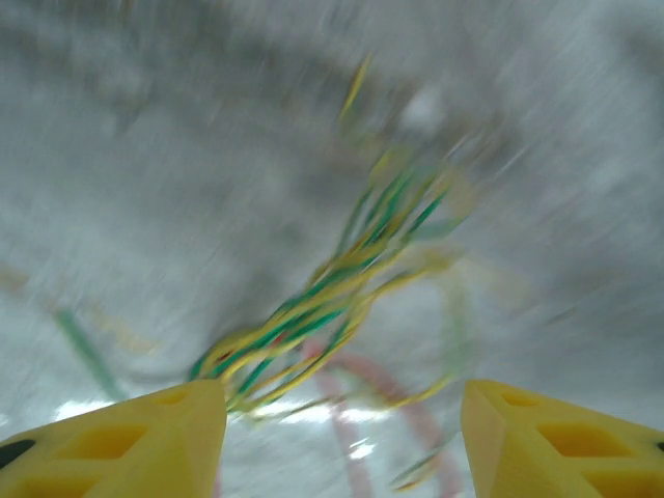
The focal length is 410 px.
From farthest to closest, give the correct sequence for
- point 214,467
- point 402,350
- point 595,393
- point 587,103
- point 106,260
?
point 595,393 → point 587,103 → point 402,350 → point 106,260 → point 214,467

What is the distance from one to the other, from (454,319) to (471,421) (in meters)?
0.134

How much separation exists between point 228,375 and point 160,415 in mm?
110

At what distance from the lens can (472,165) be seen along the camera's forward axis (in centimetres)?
21.2

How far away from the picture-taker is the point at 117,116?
0.155 m

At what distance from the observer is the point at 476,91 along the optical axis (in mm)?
209

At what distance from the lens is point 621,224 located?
255 millimetres

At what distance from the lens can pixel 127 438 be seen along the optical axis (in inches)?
2.82

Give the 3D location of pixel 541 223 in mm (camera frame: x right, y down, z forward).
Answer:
(117, -15, 232)

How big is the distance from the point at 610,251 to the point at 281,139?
216mm

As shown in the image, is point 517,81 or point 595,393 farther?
point 595,393

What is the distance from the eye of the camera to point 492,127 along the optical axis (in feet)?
0.704

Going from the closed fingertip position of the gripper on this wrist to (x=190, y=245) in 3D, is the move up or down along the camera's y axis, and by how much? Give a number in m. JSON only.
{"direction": "up", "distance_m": 0.037}

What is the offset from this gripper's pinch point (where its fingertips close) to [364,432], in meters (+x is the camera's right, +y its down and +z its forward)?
(0.013, 0.057, 0.112)

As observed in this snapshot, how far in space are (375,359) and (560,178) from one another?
0.490 feet

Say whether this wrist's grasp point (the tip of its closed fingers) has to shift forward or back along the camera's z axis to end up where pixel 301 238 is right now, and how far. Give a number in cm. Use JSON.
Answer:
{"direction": "forward", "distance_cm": 9.2}

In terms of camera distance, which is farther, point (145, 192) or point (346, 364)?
point (346, 364)

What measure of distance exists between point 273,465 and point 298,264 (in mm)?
96

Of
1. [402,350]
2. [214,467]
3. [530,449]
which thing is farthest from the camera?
[402,350]

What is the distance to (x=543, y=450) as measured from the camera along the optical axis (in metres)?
0.061

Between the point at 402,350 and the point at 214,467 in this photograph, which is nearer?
the point at 214,467

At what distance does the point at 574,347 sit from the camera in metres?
0.250

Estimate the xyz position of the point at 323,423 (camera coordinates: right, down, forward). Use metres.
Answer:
(-0.007, 0.085, 0.197)

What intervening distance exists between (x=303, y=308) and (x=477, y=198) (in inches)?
4.28

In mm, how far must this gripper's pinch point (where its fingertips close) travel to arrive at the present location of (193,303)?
101

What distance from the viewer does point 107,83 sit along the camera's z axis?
0.153 metres

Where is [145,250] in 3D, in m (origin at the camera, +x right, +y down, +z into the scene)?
(-0.077, 0.000, 0.163)
